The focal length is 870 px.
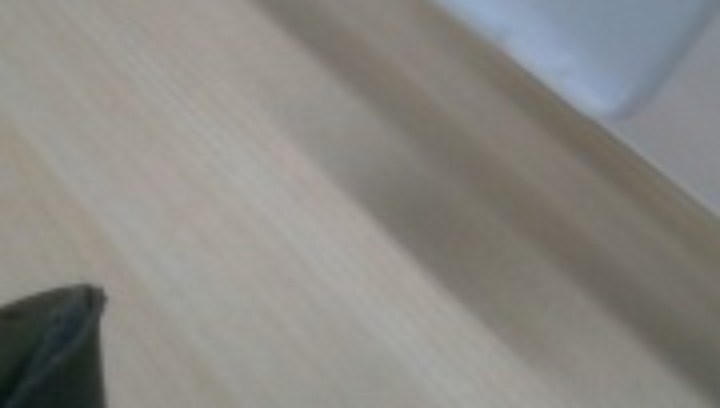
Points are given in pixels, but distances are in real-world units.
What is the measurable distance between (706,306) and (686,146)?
41mm

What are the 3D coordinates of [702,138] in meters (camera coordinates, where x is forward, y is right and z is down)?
(0.204, 0.079, -0.015)

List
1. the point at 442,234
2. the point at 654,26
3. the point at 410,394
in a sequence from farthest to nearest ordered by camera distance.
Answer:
1. the point at 442,234
2. the point at 410,394
3. the point at 654,26

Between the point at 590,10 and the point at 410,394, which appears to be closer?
the point at 590,10

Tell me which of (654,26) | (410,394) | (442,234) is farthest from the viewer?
(442,234)

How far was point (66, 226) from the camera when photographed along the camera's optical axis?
0.193 meters

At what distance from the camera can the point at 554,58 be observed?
0.478ft

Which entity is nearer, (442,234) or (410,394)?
(410,394)

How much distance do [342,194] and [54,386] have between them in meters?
0.121

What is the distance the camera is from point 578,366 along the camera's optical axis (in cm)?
17.3

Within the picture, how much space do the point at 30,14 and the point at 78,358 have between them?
16.8 centimetres

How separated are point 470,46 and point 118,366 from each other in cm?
11.5

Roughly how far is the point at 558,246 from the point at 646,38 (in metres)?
0.060

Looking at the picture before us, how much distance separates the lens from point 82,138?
8.13 inches

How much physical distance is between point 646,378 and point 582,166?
52 millimetres

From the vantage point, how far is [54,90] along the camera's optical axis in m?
0.215

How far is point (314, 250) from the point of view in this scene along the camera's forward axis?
188 millimetres

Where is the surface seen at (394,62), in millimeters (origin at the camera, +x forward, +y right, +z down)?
(218, 8, -34)

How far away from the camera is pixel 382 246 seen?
18.9 centimetres

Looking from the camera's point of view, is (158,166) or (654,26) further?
(158,166)

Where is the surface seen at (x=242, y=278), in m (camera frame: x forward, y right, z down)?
(0.185, -0.025, 0.016)

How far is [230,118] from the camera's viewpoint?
20.9 cm

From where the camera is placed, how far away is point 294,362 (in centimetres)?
17.4
